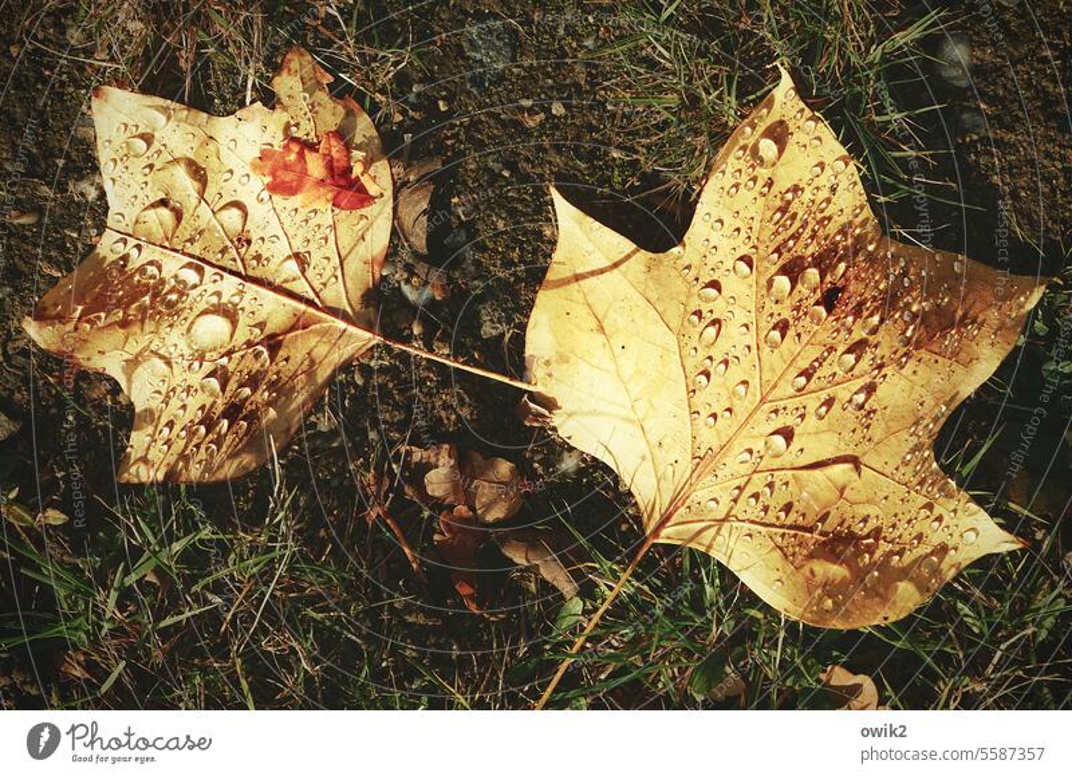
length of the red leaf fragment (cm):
3
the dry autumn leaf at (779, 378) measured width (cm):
12
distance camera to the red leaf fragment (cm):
27
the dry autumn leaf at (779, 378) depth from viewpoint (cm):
26
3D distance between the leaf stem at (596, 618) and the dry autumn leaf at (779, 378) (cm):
7
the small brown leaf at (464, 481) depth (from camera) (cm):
28
